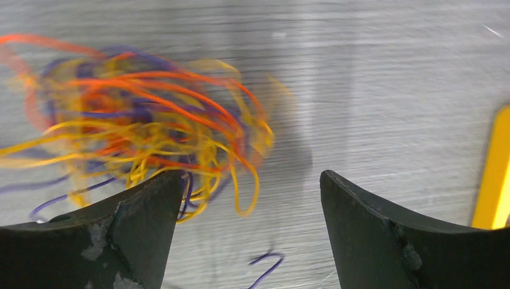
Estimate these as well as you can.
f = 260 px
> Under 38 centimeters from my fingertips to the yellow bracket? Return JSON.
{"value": true}
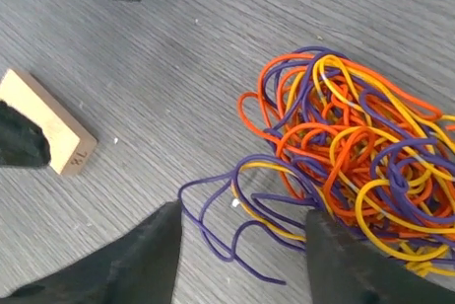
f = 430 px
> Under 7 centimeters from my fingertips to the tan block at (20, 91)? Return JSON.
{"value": false}
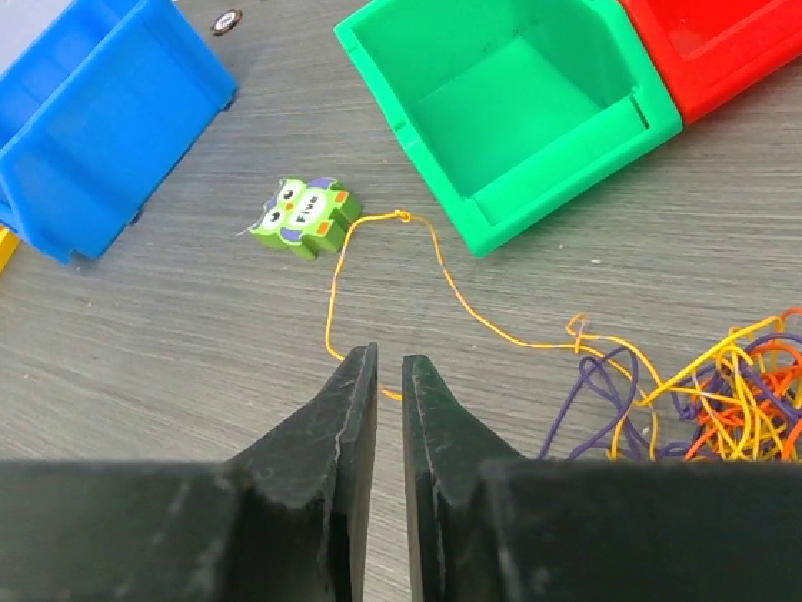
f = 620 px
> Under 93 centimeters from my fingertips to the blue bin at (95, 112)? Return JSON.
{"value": true}
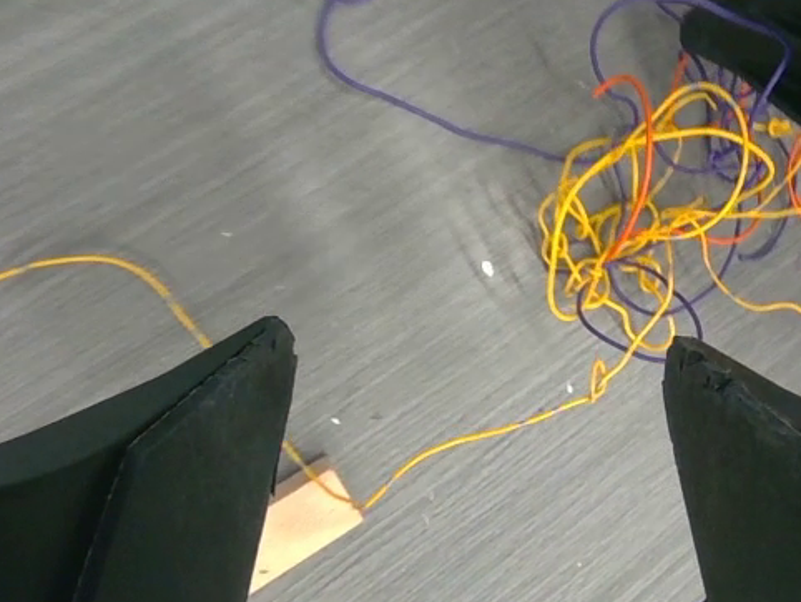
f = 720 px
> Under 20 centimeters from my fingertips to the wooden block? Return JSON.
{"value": true}
